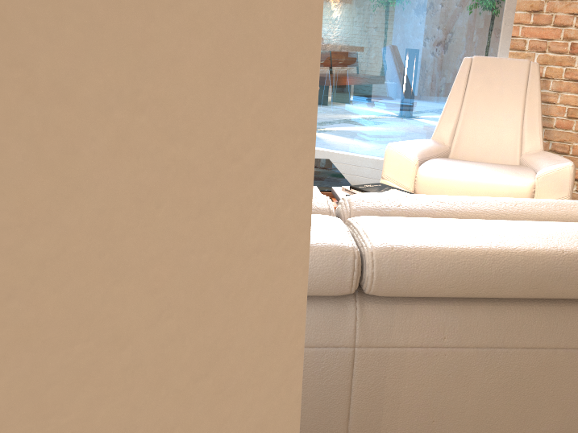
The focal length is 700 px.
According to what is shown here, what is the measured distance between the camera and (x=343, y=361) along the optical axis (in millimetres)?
1171

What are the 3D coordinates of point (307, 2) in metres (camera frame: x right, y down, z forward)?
(0.02, -0.18, 0.64)

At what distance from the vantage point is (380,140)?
17.5 feet

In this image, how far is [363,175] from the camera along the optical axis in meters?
5.39

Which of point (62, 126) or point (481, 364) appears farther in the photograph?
point (481, 364)

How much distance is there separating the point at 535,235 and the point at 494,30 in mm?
3830

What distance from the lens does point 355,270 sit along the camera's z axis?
1126mm

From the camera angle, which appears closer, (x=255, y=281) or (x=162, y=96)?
(x=162, y=96)

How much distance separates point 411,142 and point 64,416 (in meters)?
3.78

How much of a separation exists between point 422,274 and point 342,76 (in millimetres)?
4443

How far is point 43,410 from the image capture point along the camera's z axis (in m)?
0.47

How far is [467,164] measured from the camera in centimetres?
392

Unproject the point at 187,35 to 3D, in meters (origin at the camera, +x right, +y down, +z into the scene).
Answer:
(-0.07, -0.13, 0.53)

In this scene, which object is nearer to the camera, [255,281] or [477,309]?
[255,281]

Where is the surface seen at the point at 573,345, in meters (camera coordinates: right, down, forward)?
(0.51, 0.23, 1.21)

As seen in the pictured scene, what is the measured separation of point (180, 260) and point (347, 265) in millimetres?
593

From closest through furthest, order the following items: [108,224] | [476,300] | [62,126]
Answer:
[62,126] < [108,224] < [476,300]

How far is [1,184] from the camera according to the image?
42 centimetres

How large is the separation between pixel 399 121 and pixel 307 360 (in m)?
4.23

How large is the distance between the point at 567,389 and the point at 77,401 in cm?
101

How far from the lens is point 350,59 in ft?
17.6

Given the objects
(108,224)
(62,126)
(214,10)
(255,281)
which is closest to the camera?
(62,126)

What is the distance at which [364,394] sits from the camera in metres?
1.19
